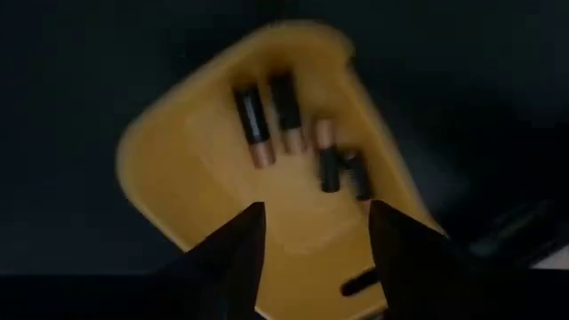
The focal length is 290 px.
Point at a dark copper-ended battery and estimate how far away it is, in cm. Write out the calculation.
Position in the image: (247, 98)
Endpoints: (244, 86), (265, 166)
Span in the image = sqrt((265 - 244)^2 + (166 - 86)^2) = 83 px
True span: about 4.8 cm
Depth = focal length * true span / span in the image = 290 * 4.8 / 83 = 16.8 cm
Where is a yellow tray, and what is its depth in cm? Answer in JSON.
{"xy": [190, 179], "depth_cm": 16.7}
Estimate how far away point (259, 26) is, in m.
0.150
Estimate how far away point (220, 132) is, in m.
0.172
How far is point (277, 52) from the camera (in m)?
0.149
